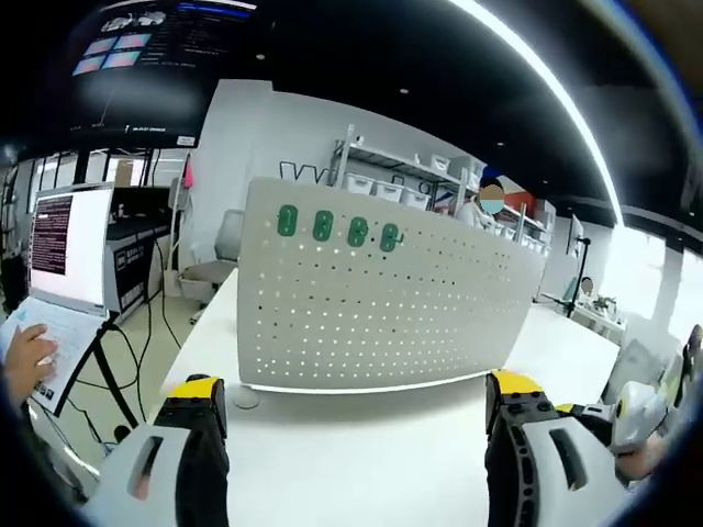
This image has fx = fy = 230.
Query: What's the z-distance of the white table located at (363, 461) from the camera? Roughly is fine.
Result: about 0.3 m
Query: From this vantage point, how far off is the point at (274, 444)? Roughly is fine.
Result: about 0.3 m
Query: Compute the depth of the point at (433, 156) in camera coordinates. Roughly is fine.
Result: about 2.4 m
